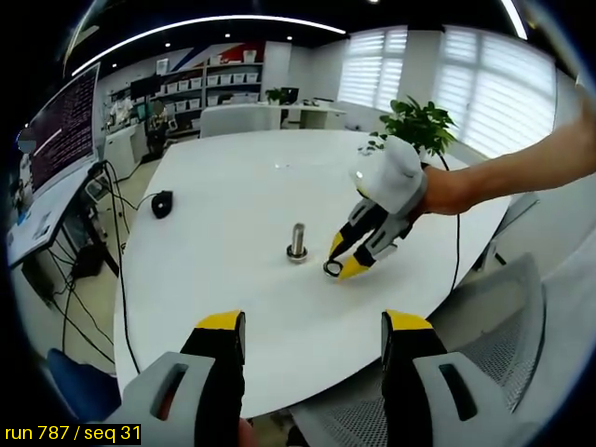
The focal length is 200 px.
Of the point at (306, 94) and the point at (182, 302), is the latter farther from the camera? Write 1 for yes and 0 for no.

0

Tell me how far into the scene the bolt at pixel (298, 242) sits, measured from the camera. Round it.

31 cm

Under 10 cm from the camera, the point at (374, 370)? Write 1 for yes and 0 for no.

0

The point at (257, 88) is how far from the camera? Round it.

362 cm

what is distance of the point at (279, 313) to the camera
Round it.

25 cm

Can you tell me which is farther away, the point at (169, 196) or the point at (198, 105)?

The point at (198, 105)

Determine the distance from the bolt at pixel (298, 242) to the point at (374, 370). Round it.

22 cm

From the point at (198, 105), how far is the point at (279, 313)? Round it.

476 cm

